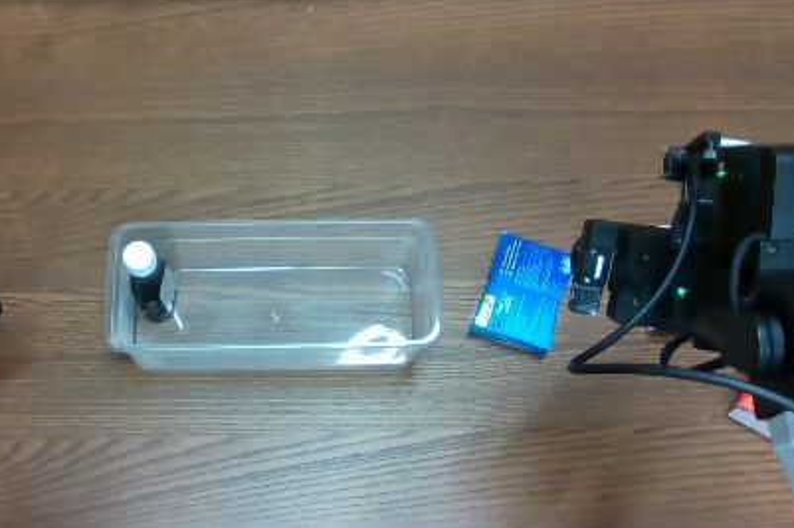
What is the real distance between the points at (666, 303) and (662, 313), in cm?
1.7
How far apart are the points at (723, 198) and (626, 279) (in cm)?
10.8
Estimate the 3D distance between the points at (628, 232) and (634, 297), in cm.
4.5
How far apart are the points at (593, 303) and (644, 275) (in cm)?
4.3
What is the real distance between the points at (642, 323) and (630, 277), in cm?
3.4
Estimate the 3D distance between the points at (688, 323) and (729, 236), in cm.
7.5
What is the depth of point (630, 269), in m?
0.61
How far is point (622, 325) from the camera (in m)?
0.62
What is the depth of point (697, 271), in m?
0.56
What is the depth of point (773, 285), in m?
0.49
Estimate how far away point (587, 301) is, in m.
0.64
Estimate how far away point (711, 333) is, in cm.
54.0
